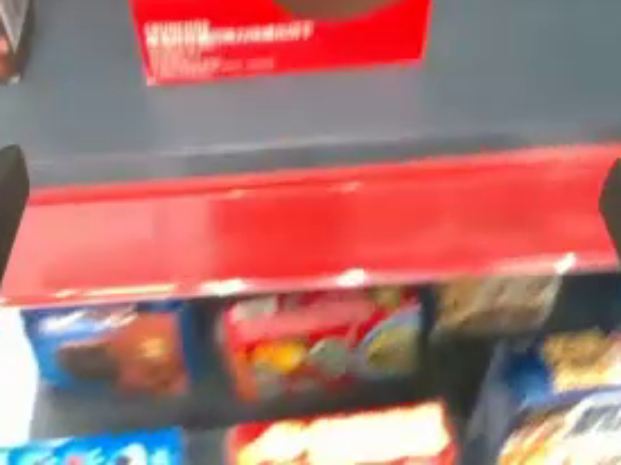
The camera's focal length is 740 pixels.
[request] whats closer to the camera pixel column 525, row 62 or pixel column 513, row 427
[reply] Pixel column 525, row 62
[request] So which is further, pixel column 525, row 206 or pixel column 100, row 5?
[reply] Pixel column 100, row 5
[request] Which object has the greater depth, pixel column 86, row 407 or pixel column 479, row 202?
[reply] Pixel column 86, row 407
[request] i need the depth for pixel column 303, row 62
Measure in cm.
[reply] 25.8 cm
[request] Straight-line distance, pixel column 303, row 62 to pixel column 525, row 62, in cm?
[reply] 7.7 cm
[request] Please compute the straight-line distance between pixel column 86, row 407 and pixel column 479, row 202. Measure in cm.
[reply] 44.6 cm
